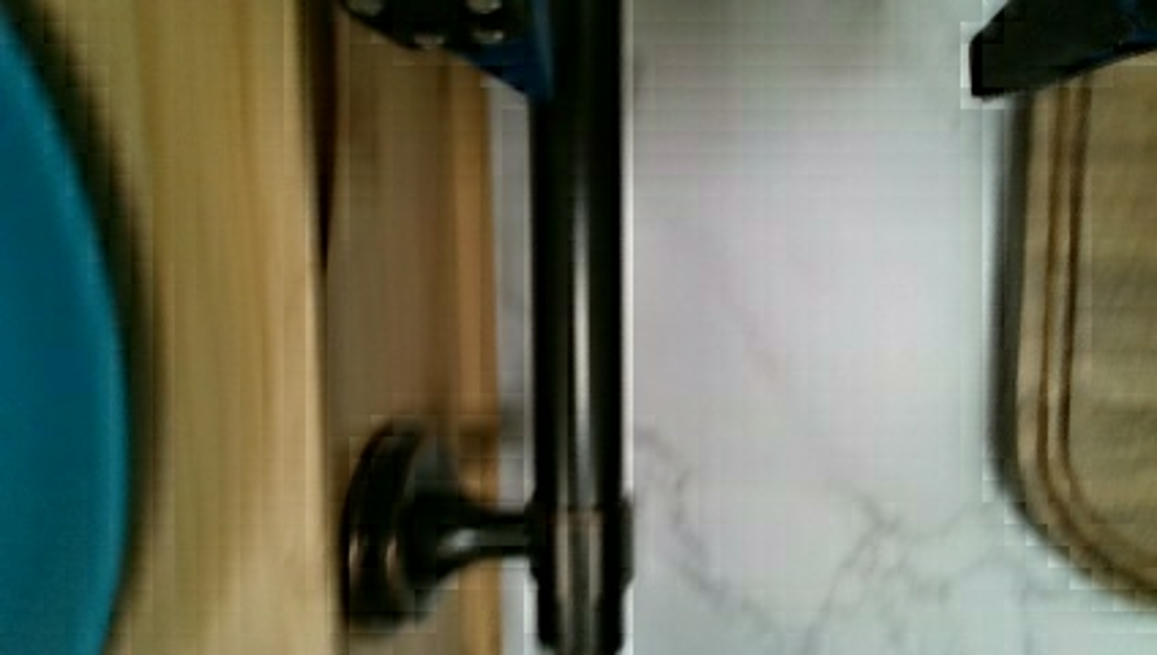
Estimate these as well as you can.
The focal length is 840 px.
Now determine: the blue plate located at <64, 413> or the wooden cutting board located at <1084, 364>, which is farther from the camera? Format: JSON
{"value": "wooden cutting board"}
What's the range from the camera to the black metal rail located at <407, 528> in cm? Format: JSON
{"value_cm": 18.8}
